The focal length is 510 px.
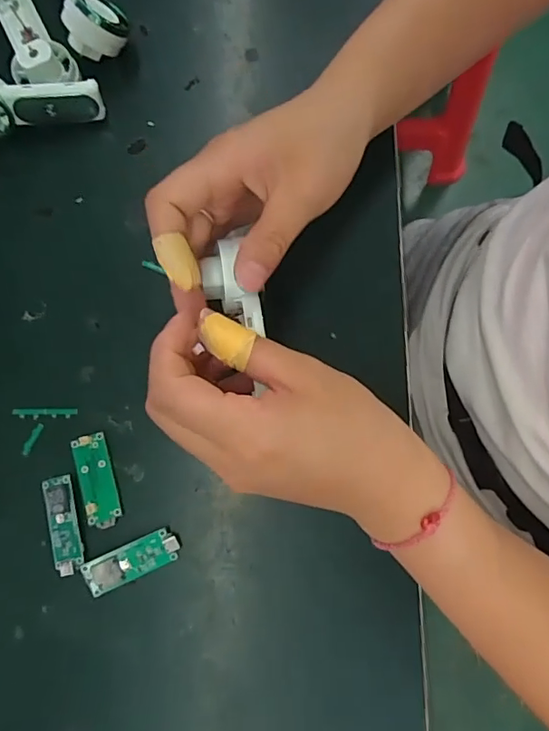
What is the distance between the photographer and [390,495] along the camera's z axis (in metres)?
0.215

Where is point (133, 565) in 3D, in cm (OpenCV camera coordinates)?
(-7.5, 10.6, 27.1)

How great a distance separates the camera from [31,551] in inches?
10.96

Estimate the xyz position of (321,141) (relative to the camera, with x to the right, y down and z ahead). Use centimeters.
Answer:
(2.1, -10.2, 23.3)

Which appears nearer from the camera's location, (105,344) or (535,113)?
(105,344)

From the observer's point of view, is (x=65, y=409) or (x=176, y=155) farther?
(x=176, y=155)

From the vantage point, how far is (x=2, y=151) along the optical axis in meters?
0.325

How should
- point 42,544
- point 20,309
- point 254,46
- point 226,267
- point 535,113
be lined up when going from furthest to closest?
point 535,113, point 254,46, point 20,309, point 42,544, point 226,267

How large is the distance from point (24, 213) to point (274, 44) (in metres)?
0.197

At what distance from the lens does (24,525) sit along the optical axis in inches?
11.05

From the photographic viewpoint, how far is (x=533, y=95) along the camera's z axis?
1.086 m

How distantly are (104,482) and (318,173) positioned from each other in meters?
0.197

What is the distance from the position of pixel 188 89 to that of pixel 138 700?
1.182 feet

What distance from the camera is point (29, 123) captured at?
0.323m

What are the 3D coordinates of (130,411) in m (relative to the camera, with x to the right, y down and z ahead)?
(-0.083, 0.026, 0.294)

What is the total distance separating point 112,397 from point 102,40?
0.732 feet

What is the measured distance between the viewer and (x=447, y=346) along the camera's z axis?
368 mm

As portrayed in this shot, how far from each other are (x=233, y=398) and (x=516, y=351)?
0.624 feet

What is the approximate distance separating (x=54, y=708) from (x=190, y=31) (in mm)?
409

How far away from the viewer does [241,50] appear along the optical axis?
33.7 centimetres

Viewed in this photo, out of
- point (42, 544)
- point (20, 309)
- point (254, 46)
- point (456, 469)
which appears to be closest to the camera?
point (42, 544)

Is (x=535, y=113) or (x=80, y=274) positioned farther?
(x=535, y=113)

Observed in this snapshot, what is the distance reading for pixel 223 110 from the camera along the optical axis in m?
0.335
